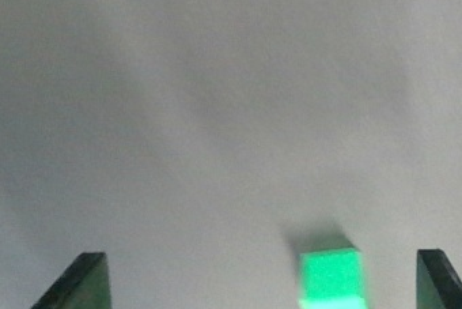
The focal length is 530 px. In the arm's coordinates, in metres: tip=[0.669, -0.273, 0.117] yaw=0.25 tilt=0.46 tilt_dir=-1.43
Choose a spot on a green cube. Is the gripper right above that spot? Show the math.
Green cube: at (334, 304)
Where the gripper would land: (288, 87)
Error right in the image ≈ 0.025 m
Error up in the image ≈ -0.123 m
Image right, in the arm's axes = (cos(yaw), sin(yaw)) = (cos(0.25), sin(0.25)) = (0.969, 0.247)
Image up, in the arm's axes = (-sin(yaw), cos(yaw)) = (-0.247, 0.969)
Move = error right · image right + error up · image up = 0.025 · (0.969, 0.247) + (-0.123) · (-0.247, 0.969) = (0.055, -0.113) m
Goal = tip + move = (0.669, -0.273) + (0.055, -0.113) = (0.724, -0.386) m
Distance to move = √(0.055² + (-0.113)²) = 0.126 m
Lined up (within 0.02 m)? 0.126 ≥ 0.02, so no
